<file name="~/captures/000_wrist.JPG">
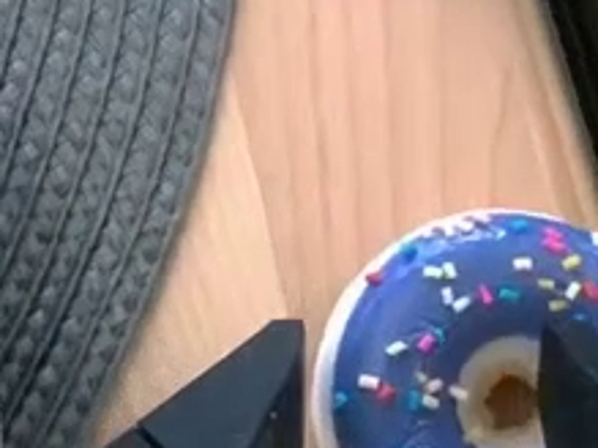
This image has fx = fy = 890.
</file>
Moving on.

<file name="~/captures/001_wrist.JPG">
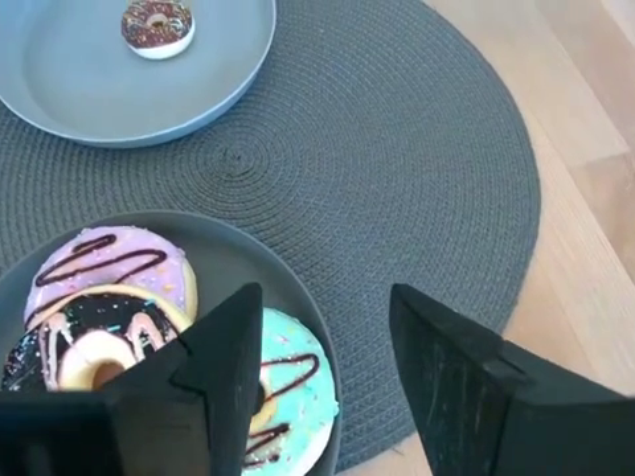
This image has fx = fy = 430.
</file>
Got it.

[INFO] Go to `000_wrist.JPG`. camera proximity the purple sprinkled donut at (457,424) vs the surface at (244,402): The surface at (244,402)
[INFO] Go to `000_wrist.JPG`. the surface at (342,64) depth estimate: 144 mm
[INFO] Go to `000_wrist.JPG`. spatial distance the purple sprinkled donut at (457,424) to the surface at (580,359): 28 mm
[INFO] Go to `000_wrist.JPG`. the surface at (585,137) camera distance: 143 mm
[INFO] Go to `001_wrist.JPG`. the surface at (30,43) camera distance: 280 mm
